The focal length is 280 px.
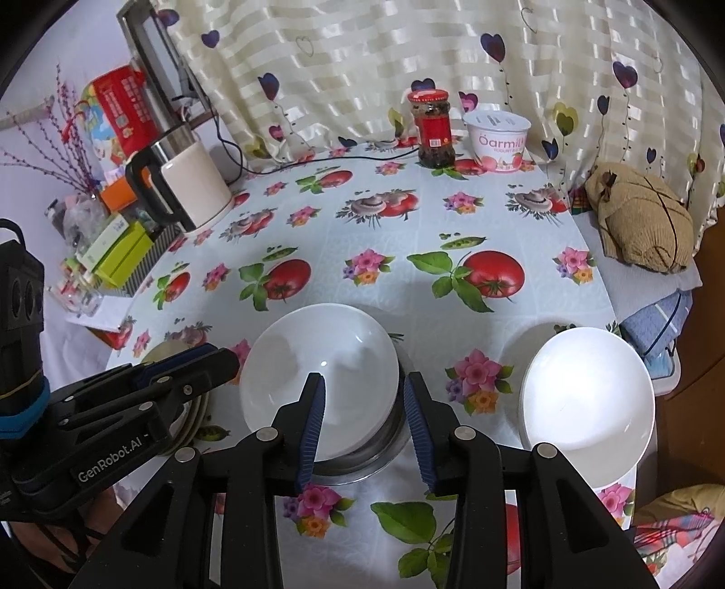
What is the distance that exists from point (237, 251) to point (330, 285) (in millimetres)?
207

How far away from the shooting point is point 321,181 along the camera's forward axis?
487mm

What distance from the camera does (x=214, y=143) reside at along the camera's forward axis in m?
0.559

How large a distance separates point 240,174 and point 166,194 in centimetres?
25.4

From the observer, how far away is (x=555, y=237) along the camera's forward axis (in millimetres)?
272

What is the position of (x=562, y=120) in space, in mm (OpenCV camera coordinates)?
(415, -389, 362)

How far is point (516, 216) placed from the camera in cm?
30.9

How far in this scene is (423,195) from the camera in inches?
14.88

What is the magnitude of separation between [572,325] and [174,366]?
0.318m

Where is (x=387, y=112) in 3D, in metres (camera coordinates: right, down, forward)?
(0.053, -0.399, 0.466)

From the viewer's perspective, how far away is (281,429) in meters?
0.082

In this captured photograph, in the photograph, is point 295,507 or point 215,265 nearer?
point 295,507

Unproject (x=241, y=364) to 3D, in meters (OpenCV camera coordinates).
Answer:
(-0.131, 0.061, 0.280)

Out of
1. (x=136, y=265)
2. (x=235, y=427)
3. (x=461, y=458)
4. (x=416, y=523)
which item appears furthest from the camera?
(x=136, y=265)

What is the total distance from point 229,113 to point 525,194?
0.590 meters

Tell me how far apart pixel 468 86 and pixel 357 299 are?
483mm

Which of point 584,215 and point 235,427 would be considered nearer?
point 235,427

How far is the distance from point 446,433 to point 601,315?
0.243 metres

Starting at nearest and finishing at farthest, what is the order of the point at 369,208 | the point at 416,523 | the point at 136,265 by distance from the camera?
1. the point at 416,523
2. the point at 369,208
3. the point at 136,265

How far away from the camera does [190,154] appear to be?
0.408 meters

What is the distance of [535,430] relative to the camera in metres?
0.137

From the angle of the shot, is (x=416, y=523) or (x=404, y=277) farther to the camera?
(x=404, y=277)

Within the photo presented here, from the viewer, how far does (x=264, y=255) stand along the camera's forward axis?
385 mm
